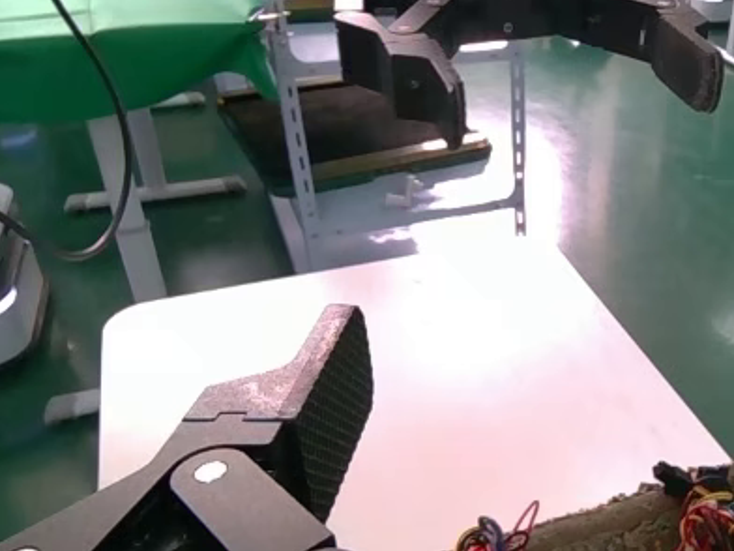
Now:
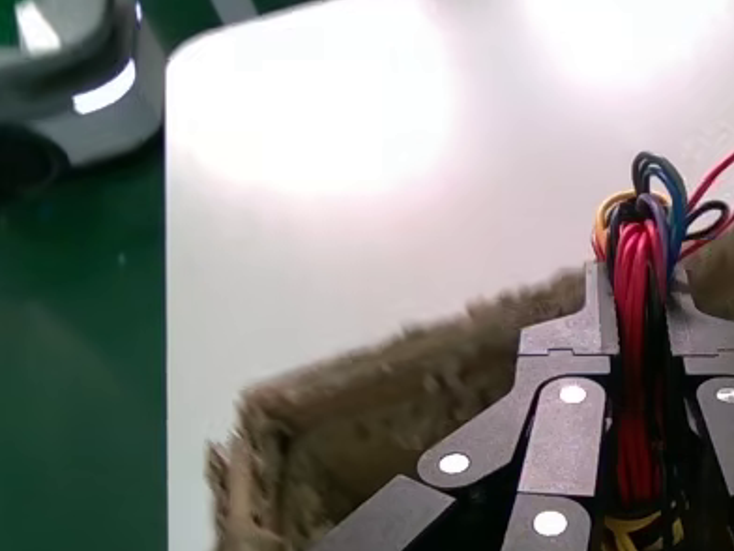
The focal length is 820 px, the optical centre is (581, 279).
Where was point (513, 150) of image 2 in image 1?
[397, 424]
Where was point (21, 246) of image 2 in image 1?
out of view
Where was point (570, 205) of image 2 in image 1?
[439, 470]
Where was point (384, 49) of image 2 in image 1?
[296, 330]
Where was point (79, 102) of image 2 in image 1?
out of view
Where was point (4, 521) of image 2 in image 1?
out of view
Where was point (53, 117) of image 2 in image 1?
out of view
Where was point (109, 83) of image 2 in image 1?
out of view
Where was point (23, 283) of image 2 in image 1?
out of view
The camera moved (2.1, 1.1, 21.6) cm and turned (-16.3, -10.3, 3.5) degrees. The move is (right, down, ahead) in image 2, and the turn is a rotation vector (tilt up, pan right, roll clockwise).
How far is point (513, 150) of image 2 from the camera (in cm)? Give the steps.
Same point in image 1: (397, 424)
Lens distortion: small
Corrected for the turn = (397, 424) rotated by (16.3, 10.3, -3.5) degrees = (551, 194)
Disparity in y = 194 - 150 = 44 px
Pixels from centre = 194 - 279 = -85 px
Depth = (focal length * move down - pixels from centre * move ahead) / disparity = (820 * 1.1 - (-85) * 21.6) / 44 = (902 - (-1836)) / 44 = 2738 / 44 = 62.2 cm
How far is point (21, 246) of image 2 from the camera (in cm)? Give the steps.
Same point in image 1: out of view, so can't triangulate
Estimated depth ~ 175.5 cm
